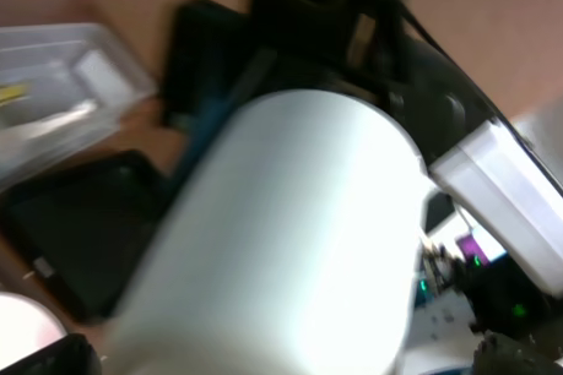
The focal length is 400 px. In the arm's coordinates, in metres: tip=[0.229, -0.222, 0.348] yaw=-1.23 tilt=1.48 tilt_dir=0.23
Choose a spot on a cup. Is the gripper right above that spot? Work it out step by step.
Cup: at (290, 240)
Going straight down, the gripper lands: below the picture
Gap right in the picture ~ -0.021 m
Gap up in the picture ~ 0.007 m
Picture right, in the arm's axes = (cos(yaw), sin(yaw)) = (cos(-1.23), sin(-1.23)) = (0.334, -0.942)
Picture up, in the arm's axes = (-sin(yaw), cos(yaw)) = (0.942, 0.334)
Move = gap right * picture right + gap up * picture up = -0.021 * (0.334, -0.942) + 0.007 * (0.942, 0.334) = (0.000, 0.022) m
New position = tip + move = (0.229, -0.222) + (0.000, 0.022) = (0.229, -0.200) m
Distance to move = sqrt(0.000**2 + 0.022**2) = 0.022 m
Lined up (within 0.02 m)? 0.022 >= 0.02, so no
